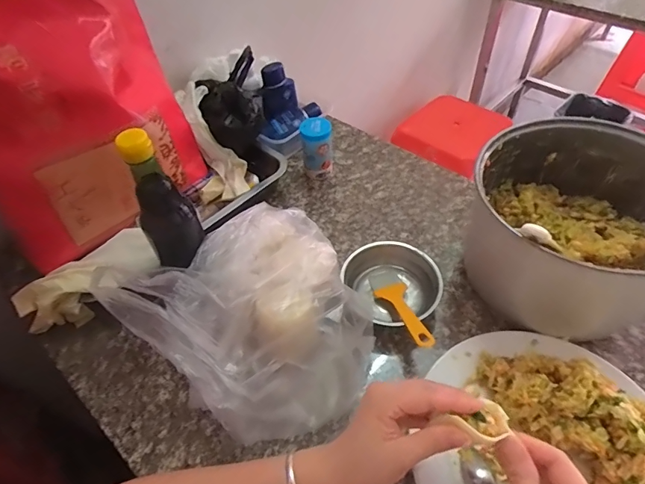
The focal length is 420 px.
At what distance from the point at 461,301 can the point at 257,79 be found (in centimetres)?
49.8

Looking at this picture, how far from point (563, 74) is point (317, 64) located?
1.728 metres

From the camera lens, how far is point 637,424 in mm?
357

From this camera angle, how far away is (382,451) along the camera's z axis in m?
0.324

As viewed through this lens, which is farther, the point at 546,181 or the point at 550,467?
the point at 546,181

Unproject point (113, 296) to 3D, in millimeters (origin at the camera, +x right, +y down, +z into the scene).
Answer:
(-231, 61, 464)

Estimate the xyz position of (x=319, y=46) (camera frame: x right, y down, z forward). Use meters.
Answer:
(-0.008, -0.493, 1.060)

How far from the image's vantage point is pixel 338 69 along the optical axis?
117.5cm

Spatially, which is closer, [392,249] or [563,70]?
[392,249]

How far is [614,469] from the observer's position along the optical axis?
365mm

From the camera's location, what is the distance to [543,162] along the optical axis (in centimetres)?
54.4

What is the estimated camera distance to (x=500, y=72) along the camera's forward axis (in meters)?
1.763

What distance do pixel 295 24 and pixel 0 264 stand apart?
2.440 ft

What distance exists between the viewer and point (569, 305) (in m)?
0.425

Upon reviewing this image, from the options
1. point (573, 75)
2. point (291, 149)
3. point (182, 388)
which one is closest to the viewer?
point (182, 388)

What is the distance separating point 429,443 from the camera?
0.318 m

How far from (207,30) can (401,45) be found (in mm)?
748

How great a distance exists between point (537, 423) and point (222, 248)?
368 mm

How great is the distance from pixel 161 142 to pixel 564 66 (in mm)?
2403

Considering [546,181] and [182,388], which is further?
[546,181]

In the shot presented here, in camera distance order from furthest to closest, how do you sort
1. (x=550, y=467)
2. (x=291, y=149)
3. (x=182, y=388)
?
(x=291, y=149) > (x=182, y=388) > (x=550, y=467)

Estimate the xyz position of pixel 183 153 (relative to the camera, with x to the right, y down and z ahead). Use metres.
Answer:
(-0.197, -0.125, 0.592)

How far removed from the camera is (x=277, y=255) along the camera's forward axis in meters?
0.482
